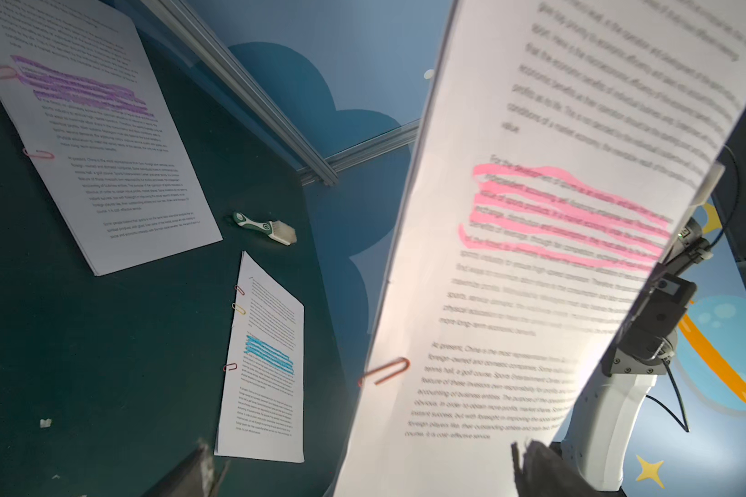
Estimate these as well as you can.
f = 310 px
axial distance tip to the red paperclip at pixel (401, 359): 2.0 in.
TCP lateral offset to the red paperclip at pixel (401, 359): Right by 0.6 in.
